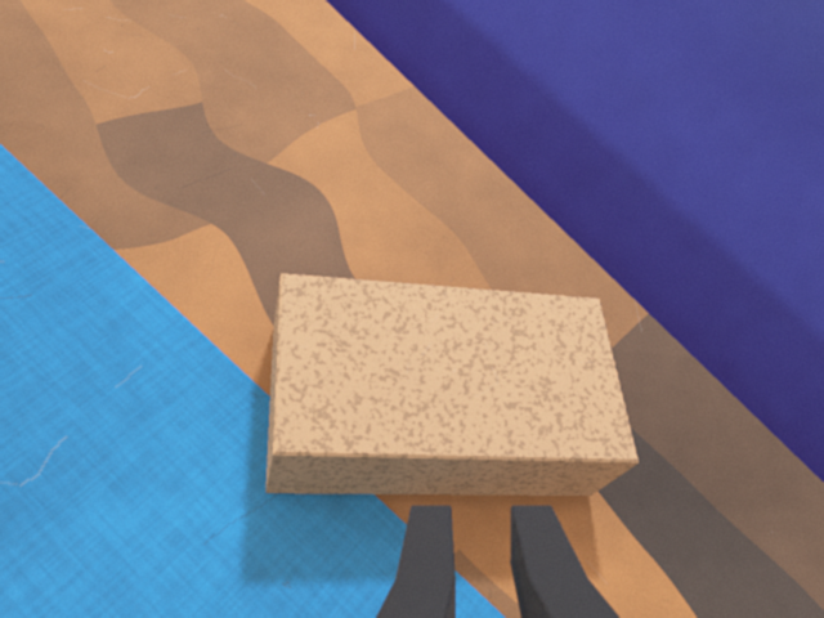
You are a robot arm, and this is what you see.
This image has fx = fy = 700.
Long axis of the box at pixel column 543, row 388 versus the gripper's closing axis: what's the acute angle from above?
around 4 deg
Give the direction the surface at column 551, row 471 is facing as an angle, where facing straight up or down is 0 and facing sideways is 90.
around 90 deg
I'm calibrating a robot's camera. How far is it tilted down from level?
around 55 deg
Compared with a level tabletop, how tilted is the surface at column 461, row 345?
around 0 deg
